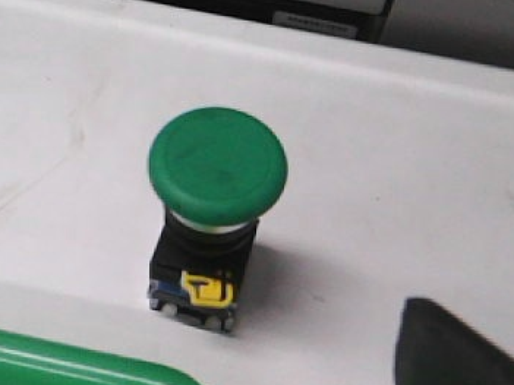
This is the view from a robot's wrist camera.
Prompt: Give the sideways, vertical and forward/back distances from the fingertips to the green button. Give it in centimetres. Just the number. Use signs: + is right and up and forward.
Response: [+0.7, +0.4, +8.4]

